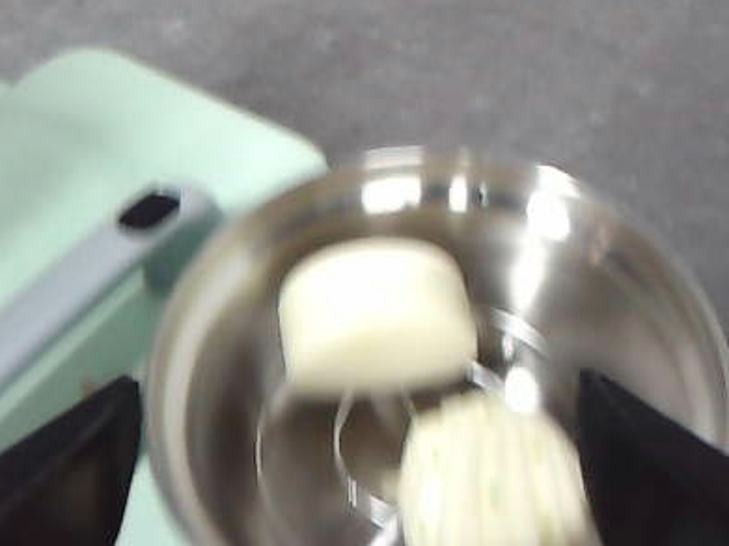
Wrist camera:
Operator: How far is the smooth cream-white block bun at (375, 319) from my fingertips, in cm? Answer in JSON.
Robot: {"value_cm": 12.8}
